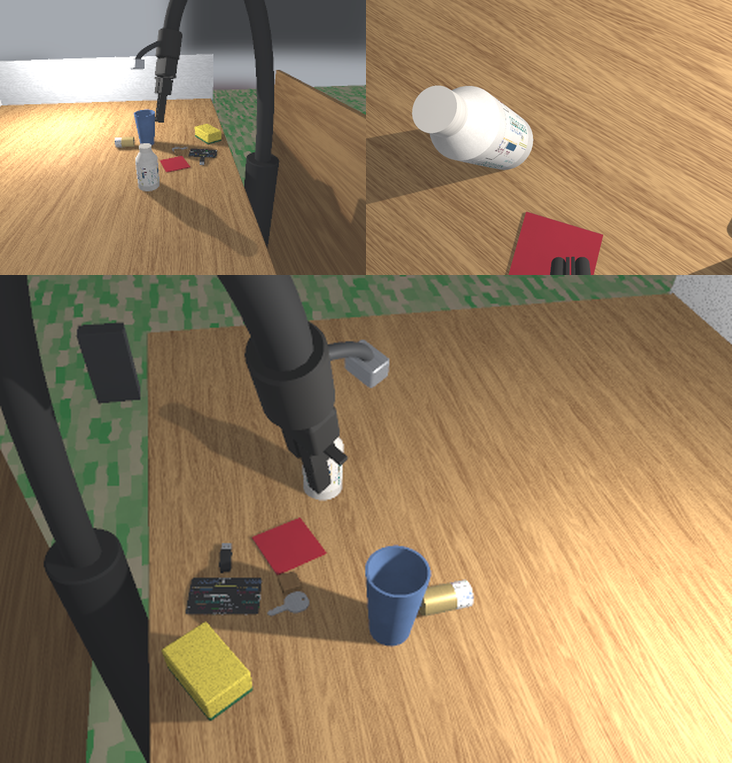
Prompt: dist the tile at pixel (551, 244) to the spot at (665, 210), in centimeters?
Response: 10.2 centimetres.

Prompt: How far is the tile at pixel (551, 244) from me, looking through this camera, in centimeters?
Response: 26.3 centimetres.

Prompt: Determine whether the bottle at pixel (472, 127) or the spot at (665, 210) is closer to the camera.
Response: The bottle at pixel (472, 127).

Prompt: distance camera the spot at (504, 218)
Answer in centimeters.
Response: 28.1 centimetres.

